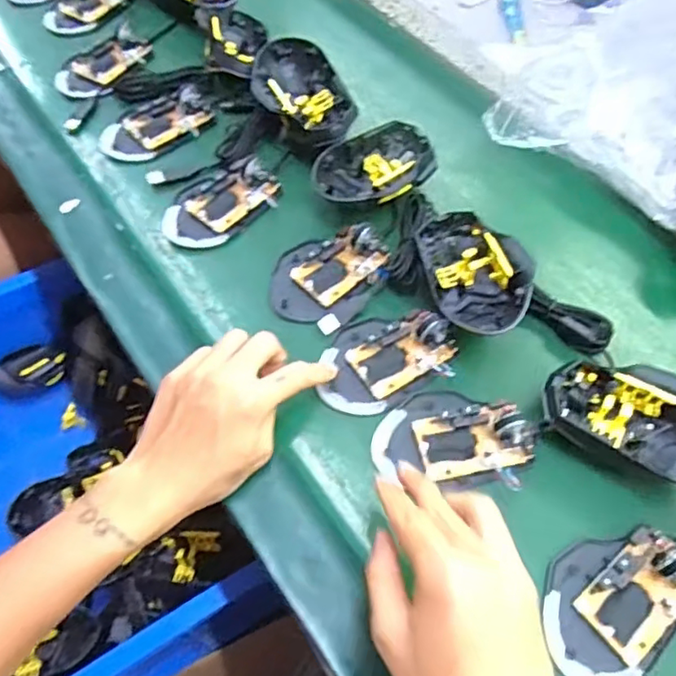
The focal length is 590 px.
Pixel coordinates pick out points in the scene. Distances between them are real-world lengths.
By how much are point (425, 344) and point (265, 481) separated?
0.157 metres

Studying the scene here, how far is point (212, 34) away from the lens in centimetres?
58.4

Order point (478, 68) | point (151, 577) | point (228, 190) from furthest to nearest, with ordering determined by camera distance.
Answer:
point (478, 68) → point (151, 577) → point (228, 190)

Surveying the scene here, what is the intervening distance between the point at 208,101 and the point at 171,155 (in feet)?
0.235

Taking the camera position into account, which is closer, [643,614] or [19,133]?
[643,614]

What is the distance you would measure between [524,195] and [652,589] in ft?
1.164

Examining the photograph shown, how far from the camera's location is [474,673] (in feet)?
0.885

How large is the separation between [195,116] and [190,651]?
0.543 m

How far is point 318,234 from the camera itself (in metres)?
0.524

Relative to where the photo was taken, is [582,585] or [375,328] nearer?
[582,585]

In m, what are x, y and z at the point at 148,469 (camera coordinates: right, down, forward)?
(-0.119, 0.082, 0.371)

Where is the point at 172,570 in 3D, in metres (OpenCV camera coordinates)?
(-0.166, 0.233, 0.593)

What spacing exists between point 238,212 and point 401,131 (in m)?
0.166

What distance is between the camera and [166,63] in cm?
65.1

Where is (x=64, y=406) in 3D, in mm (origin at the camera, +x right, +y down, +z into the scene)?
(-353, 89, 766)

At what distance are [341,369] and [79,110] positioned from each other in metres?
0.386

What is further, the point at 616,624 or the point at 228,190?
the point at 228,190

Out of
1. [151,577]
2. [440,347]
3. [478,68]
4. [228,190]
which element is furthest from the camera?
[478,68]

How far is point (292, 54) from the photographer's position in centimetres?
56.1

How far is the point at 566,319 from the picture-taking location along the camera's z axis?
1.491ft

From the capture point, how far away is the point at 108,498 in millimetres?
357

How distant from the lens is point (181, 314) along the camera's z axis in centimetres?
47.3

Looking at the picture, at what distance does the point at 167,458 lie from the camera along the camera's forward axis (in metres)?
0.372
